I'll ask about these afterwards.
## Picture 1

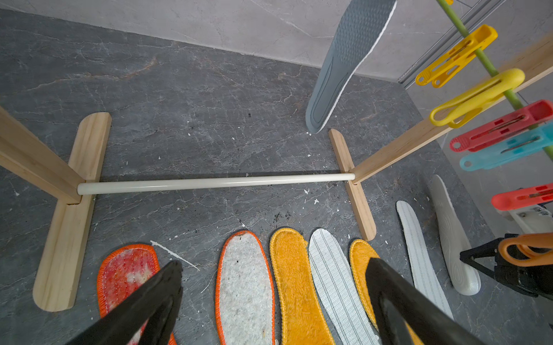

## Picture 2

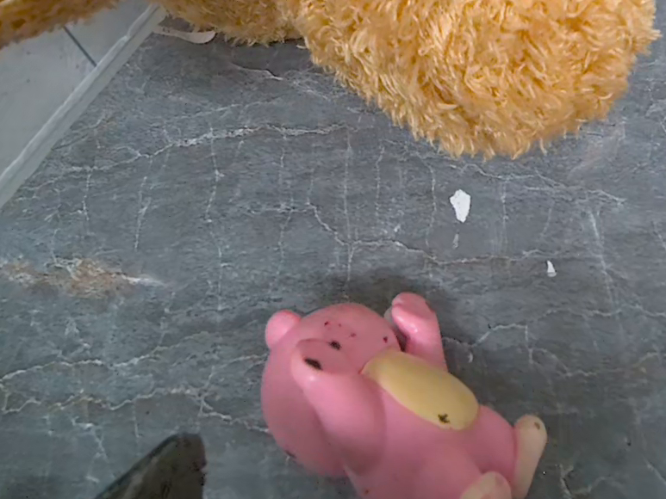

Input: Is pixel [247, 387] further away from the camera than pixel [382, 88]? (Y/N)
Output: Y
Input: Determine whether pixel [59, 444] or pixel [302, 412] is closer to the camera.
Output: pixel [302, 412]
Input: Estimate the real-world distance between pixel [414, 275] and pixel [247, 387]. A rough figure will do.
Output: 52 mm
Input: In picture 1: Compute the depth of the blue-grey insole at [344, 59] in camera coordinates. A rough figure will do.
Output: 288 mm
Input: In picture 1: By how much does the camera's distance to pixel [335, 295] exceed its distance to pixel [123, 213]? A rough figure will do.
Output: 43 mm
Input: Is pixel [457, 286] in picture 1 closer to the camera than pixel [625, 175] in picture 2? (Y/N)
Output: N
